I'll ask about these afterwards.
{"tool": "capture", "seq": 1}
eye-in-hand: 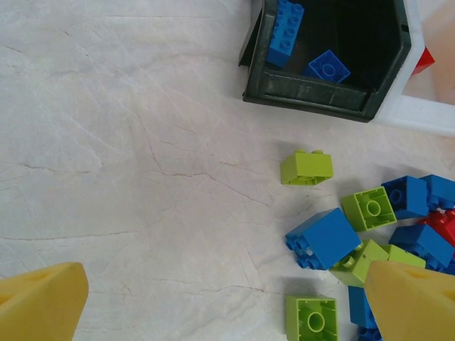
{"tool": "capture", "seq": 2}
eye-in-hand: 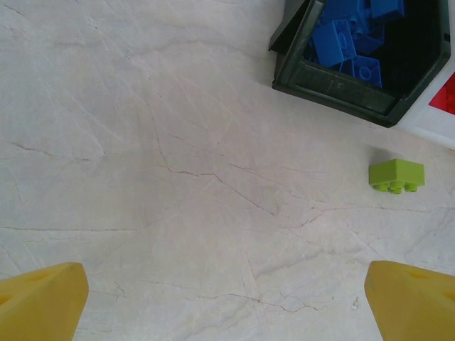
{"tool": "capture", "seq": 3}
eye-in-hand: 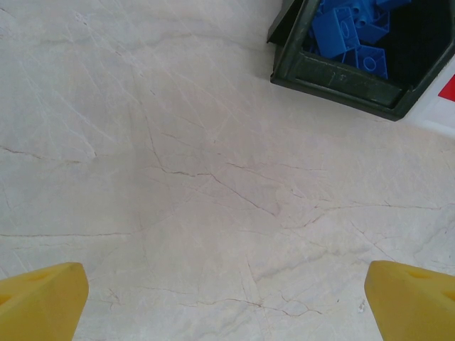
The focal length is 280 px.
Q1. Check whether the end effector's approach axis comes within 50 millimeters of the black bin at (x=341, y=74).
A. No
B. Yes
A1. A. No

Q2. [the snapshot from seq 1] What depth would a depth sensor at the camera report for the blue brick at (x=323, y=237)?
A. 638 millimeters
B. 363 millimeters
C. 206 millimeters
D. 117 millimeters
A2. C. 206 millimeters

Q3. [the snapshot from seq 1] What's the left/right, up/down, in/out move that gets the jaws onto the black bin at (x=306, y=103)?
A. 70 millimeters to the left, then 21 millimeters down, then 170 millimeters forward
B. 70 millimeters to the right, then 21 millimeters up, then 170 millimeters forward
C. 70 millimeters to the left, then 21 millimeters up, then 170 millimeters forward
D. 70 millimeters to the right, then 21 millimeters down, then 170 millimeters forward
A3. B. 70 millimeters to the right, then 21 millimeters up, then 170 millimeters forward

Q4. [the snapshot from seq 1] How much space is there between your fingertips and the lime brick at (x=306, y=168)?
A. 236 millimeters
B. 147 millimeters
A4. B. 147 millimeters

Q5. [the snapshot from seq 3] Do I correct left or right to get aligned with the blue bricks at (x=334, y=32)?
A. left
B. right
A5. B. right

